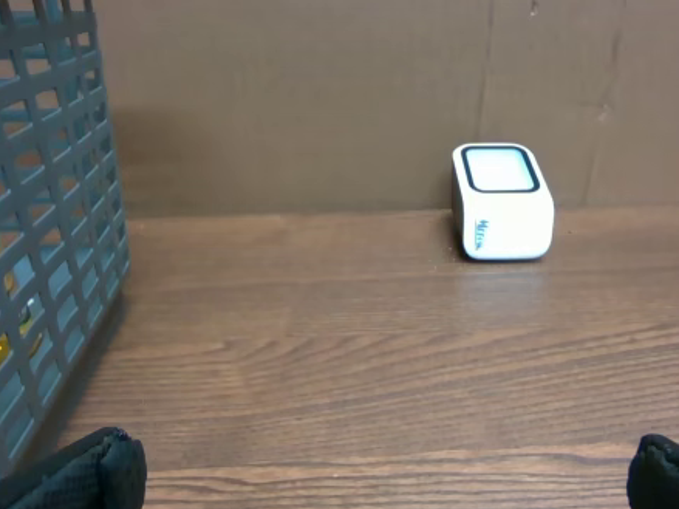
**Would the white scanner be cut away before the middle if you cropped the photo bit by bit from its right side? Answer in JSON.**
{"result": "yes"}

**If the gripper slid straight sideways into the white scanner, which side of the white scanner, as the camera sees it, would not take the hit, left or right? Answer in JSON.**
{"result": "right"}

